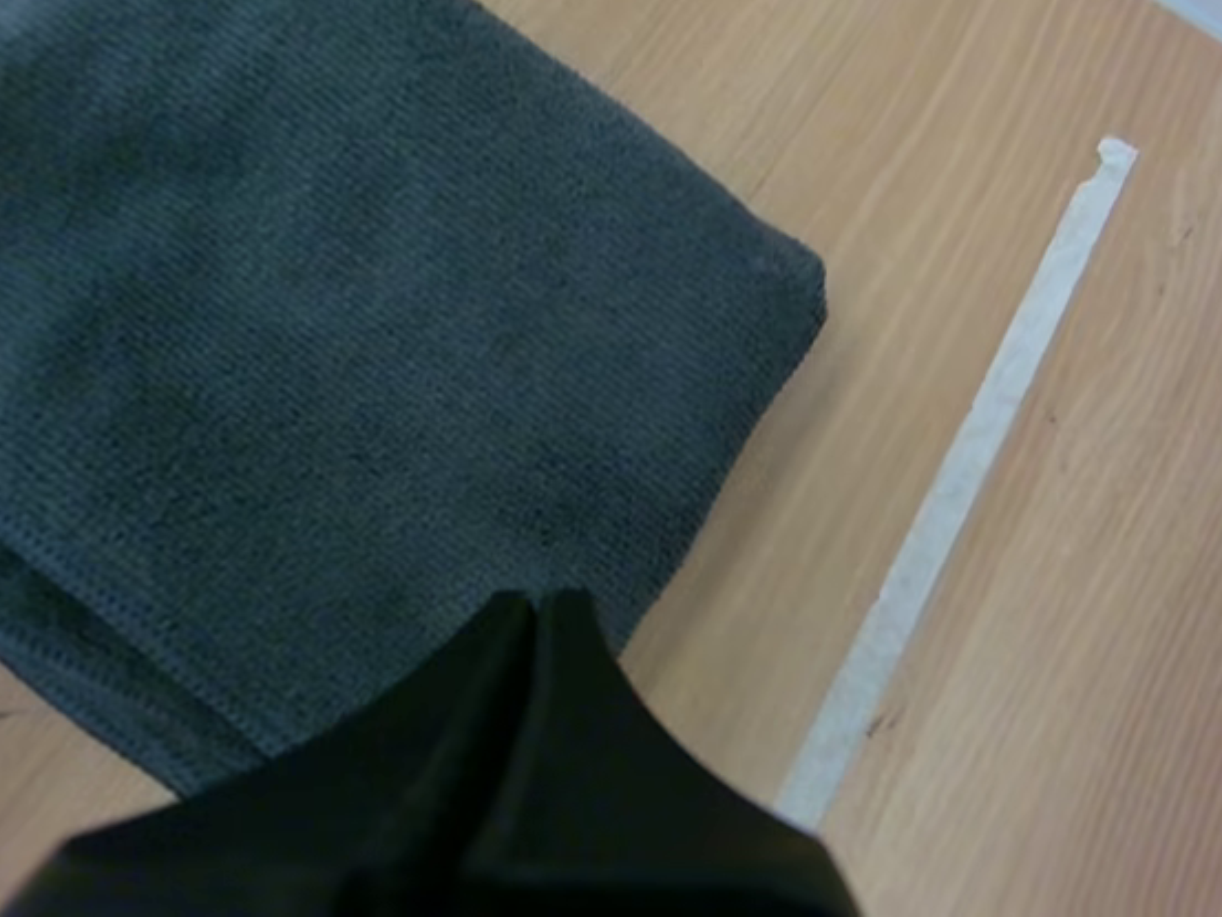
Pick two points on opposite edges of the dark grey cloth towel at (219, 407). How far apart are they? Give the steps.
Physical size: about 19.7 cm
Edge pixels: (26, 678), (497, 21)
Size in pixels = sqrt((497 - 26)^2 + (678 - 21)^2) = 808 px
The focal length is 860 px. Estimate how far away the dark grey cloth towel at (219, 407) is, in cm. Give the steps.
Depth = focal length * physical size / size in pixels = 860 * 19.7 / 808 = 21.0 cm
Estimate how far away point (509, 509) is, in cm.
20.1
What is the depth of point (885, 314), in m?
0.266
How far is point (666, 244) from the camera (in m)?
0.227
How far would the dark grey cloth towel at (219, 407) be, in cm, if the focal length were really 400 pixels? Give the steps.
Depth = focal length * physical size / size in pixels = 400 * 19.7 / 808 = 9.8 cm
